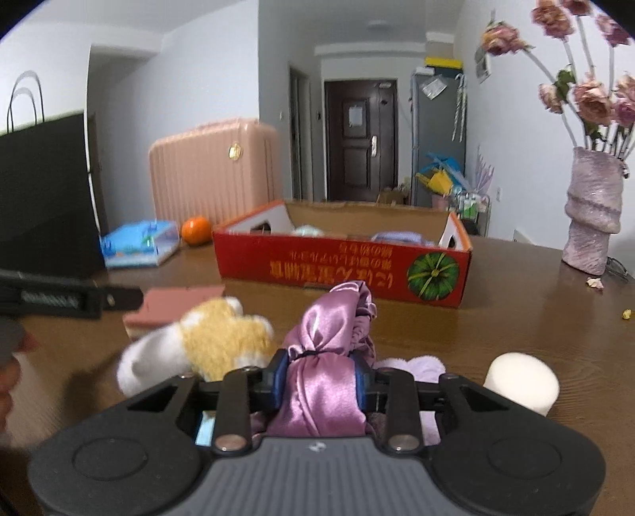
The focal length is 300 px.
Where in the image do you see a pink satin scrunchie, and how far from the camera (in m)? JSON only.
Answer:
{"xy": [330, 341], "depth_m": 0.139}

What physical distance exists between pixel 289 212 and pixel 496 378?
49.2 centimetres

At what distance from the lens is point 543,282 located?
0.372m

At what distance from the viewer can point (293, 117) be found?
3.416 meters

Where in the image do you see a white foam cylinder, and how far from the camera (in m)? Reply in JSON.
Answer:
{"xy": [520, 381], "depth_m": 0.165}

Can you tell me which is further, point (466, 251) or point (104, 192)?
point (104, 192)

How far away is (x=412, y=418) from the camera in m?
0.067

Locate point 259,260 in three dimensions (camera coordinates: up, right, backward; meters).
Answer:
(0.035, -0.076, -0.375)

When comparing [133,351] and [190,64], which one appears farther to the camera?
[190,64]

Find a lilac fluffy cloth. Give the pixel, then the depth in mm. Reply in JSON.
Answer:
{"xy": [421, 367], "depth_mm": 178}

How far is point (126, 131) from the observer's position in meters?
2.864

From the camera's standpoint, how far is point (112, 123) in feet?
9.367

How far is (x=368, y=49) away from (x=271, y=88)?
2075 millimetres

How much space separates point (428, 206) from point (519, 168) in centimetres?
161.2

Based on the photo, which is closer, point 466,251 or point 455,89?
point 466,251

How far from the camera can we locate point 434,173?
2485mm

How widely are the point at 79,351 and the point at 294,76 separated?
409.7 cm

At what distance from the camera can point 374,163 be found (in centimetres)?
442.6

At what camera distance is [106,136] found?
2.970 metres

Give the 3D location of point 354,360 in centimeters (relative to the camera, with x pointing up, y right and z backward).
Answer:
(-3.1, 1.5, -12.3)
